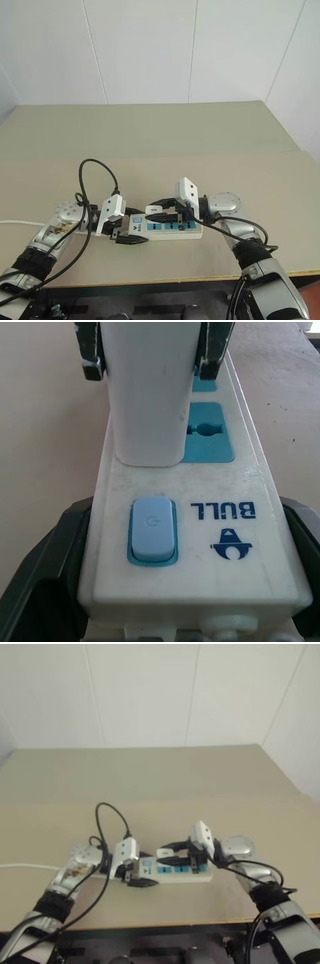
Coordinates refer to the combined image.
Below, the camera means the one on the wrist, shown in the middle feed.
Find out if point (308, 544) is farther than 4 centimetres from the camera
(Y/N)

Y

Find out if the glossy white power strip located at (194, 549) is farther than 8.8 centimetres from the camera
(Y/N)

N

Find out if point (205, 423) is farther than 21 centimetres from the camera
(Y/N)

N

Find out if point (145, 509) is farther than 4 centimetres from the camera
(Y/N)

Y

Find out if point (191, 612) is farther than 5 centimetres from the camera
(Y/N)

Y

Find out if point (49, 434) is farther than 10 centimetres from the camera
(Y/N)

Y

